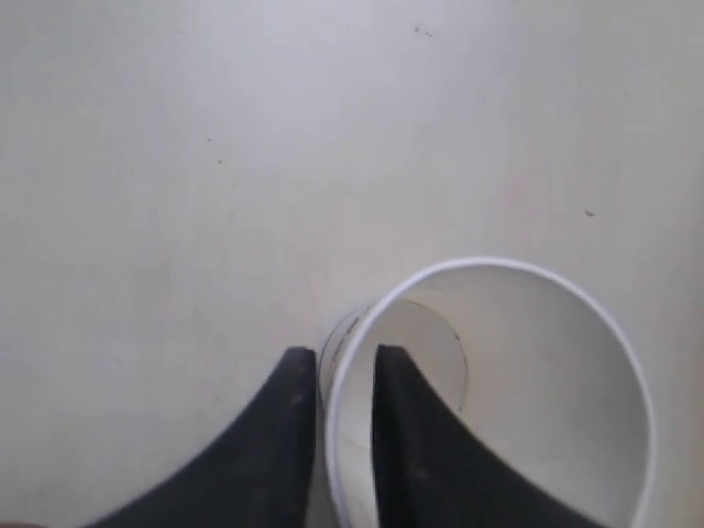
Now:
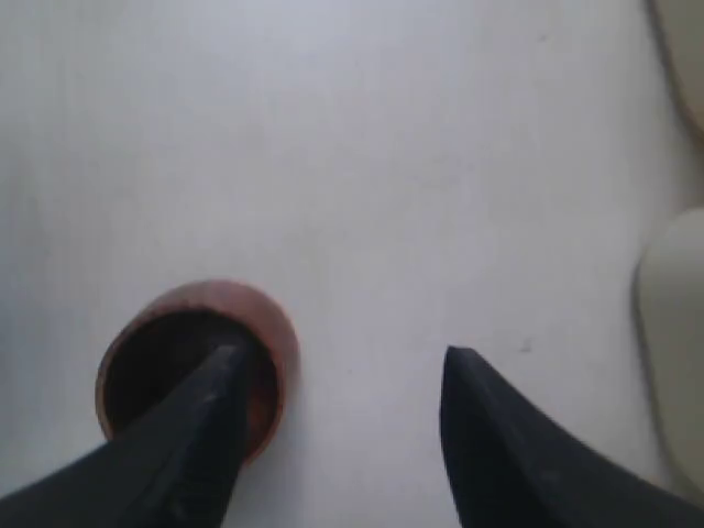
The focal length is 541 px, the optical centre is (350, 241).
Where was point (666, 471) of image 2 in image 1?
out of view
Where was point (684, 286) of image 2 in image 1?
out of view
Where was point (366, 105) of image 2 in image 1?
[326, 261]
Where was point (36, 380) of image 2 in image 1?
out of view
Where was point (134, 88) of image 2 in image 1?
out of view
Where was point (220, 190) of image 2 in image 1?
[77, 350]
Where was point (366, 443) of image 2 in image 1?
out of view
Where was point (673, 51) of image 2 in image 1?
out of view
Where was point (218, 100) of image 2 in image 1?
[111, 213]
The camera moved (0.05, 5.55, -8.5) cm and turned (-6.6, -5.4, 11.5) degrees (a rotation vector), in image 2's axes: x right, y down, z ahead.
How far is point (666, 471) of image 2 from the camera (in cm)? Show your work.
Match in image 1: out of view, so can't triangulate
Estimated depth ≈ 28.4 cm
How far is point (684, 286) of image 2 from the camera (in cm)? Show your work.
Match in image 1: out of view, so can't triangulate
Estimated depth ≈ 26.7 cm
